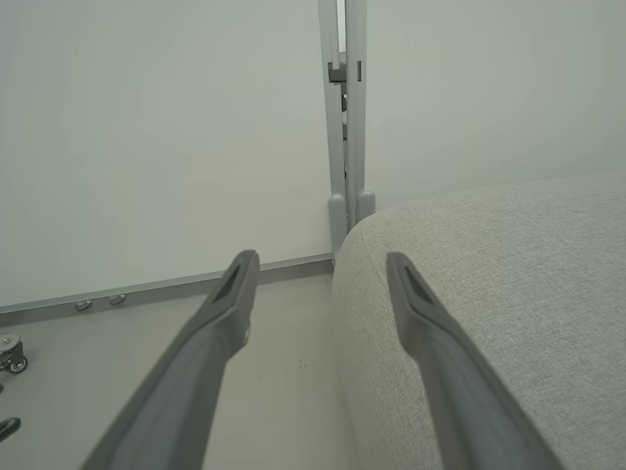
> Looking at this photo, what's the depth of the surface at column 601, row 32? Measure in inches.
22.9 in
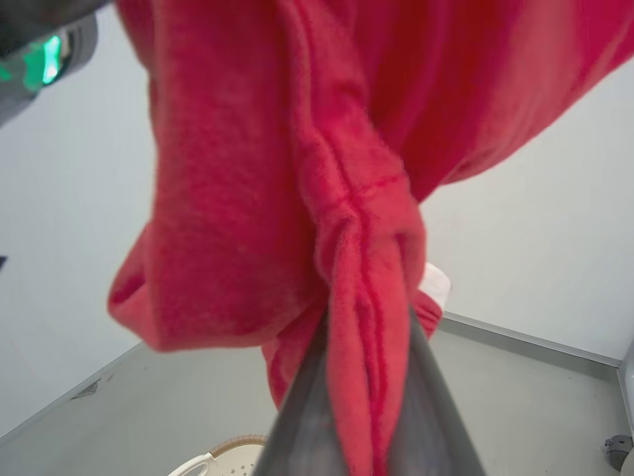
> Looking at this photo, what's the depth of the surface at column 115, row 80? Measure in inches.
22.3 in
